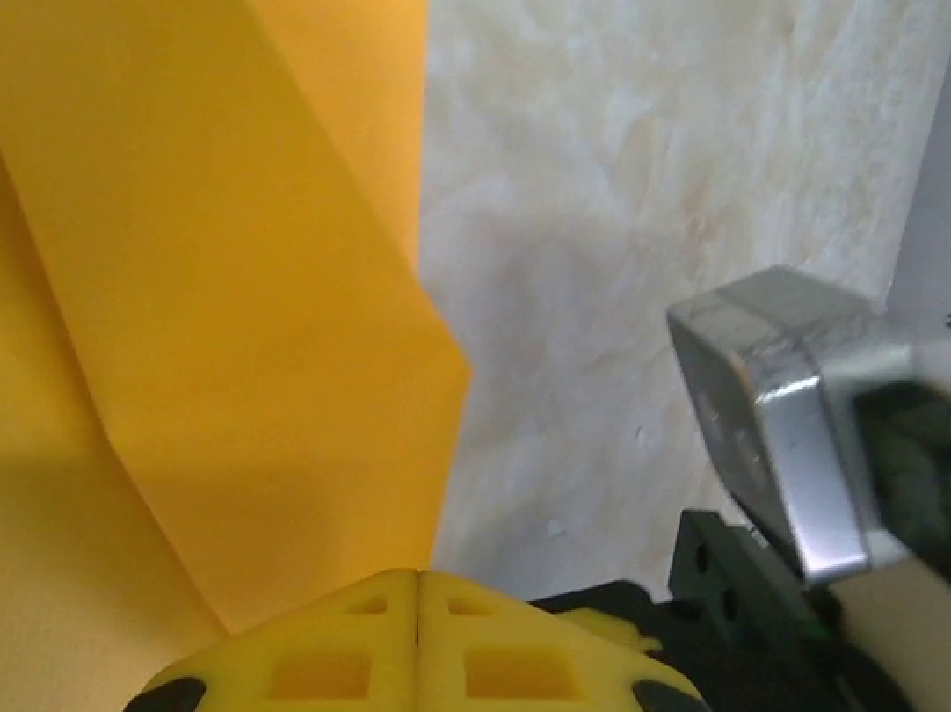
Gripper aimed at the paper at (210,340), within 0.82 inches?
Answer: no
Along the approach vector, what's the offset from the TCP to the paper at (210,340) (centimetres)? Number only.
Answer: 1.3
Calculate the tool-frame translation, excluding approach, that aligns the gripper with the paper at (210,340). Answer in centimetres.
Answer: left by 2.7, up by 3.4
